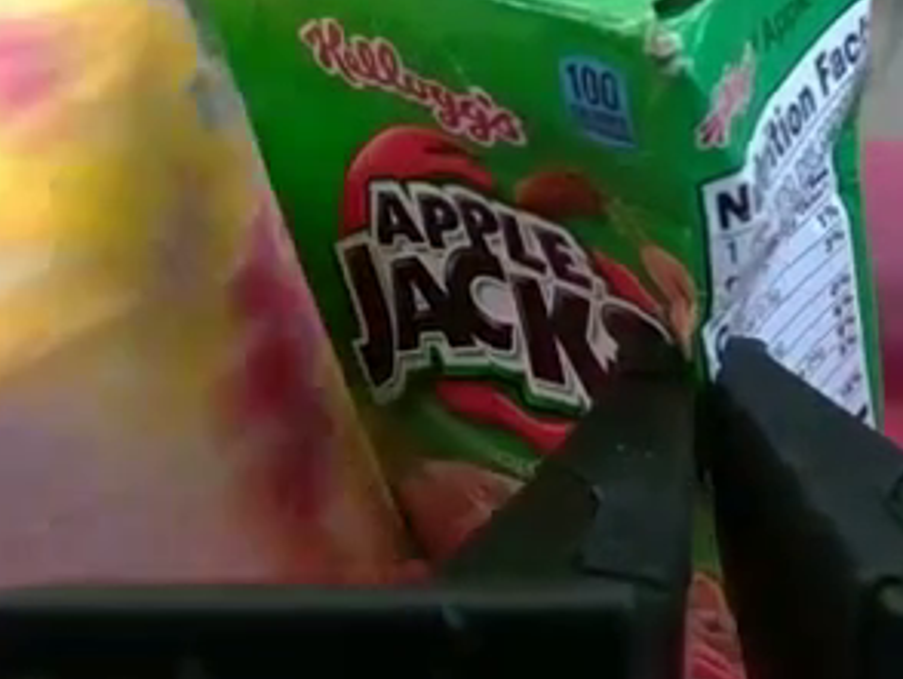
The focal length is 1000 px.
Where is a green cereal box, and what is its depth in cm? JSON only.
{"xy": [563, 158], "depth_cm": 9.6}
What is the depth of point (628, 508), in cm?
6.6
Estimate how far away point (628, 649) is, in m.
0.035
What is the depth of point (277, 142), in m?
0.119
